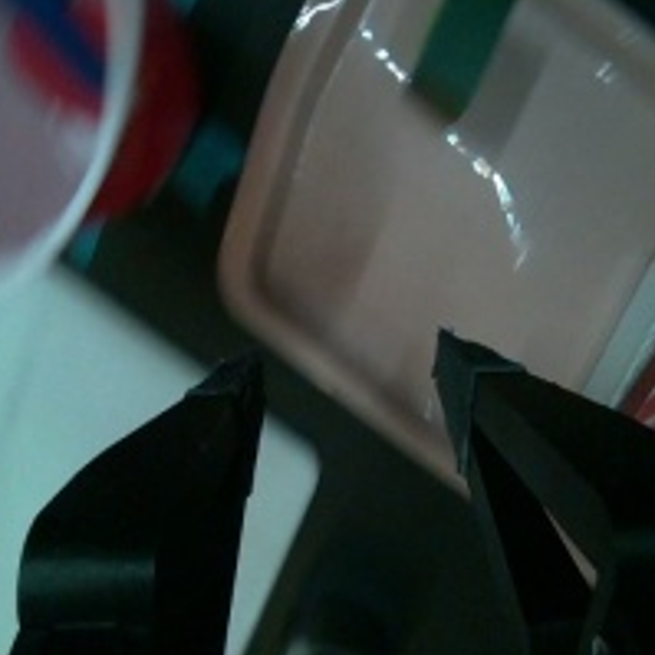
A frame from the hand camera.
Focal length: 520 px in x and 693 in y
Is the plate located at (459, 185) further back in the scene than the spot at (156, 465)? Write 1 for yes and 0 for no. 1
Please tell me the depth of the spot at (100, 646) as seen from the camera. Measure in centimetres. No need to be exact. 7 cm
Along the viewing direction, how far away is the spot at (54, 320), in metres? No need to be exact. 0.23 m
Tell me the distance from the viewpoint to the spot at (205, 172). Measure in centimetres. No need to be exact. 21 cm
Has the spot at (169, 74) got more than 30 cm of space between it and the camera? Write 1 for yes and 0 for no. 0
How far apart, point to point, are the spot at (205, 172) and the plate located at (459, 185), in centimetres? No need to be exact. 10 cm
